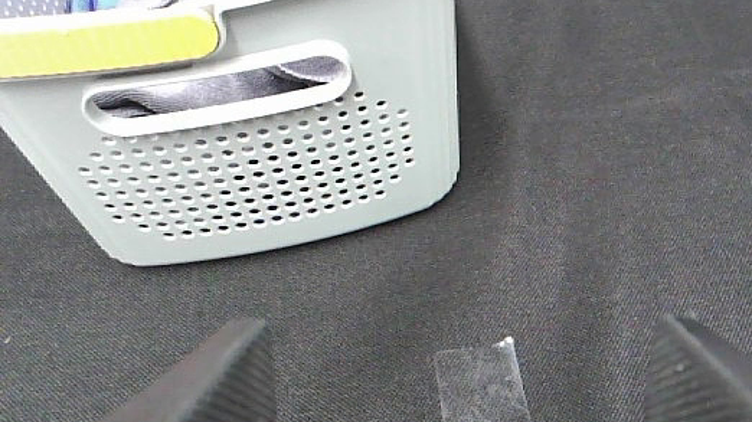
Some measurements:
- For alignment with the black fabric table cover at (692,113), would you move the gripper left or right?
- For the black fabric table cover at (692,113), it's right.
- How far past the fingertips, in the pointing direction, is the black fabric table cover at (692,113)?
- 38.1 centimetres more.
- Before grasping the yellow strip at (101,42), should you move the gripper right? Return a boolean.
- False
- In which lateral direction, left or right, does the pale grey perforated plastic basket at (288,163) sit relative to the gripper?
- It's left for the pale grey perforated plastic basket at (288,163).
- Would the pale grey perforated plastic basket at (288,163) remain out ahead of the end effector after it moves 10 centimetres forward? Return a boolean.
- True
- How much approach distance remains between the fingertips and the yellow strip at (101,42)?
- 18.6 centimetres.
